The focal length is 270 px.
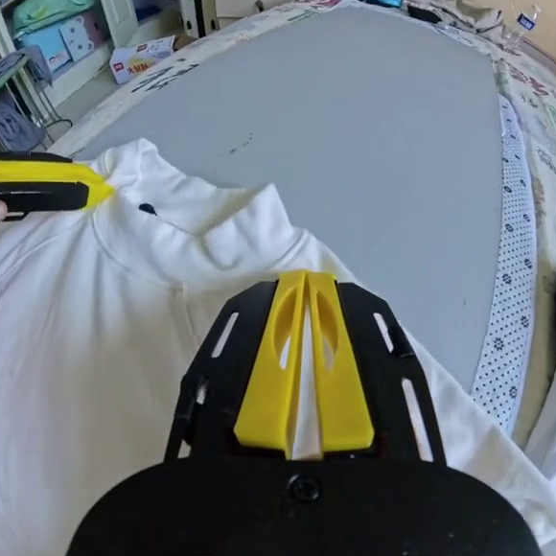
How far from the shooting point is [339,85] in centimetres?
34.8

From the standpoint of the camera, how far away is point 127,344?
0.632 feet

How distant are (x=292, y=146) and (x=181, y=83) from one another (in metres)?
0.256

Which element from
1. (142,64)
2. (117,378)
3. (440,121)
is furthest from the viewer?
(142,64)

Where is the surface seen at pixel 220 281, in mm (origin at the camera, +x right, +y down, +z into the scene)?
(-46, 2, 213)

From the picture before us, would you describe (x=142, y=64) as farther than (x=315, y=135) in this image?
Yes

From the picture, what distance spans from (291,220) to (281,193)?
0.033 m

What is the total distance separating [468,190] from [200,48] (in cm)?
58.8

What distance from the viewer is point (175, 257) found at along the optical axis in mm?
223

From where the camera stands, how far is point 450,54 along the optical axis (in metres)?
0.471

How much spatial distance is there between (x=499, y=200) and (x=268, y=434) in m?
0.364

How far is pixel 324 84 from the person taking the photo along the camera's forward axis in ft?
1.145

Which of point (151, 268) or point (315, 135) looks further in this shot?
point (315, 135)

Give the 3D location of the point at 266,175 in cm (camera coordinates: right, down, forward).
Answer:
(-1.3, -10.3, 26.4)

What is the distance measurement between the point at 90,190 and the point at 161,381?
0.194m

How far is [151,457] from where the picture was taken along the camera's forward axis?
0.160 metres

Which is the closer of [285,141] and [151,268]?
[151,268]

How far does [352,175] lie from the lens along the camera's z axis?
266mm

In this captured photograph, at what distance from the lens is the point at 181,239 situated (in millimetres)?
230

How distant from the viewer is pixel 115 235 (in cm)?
23.0

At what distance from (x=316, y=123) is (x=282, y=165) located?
91mm

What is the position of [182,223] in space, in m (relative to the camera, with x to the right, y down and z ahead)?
(-0.087, -0.049, 0.239)

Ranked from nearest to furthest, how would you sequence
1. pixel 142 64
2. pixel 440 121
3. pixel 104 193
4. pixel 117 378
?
pixel 117 378 < pixel 104 193 < pixel 440 121 < pixel 142 64
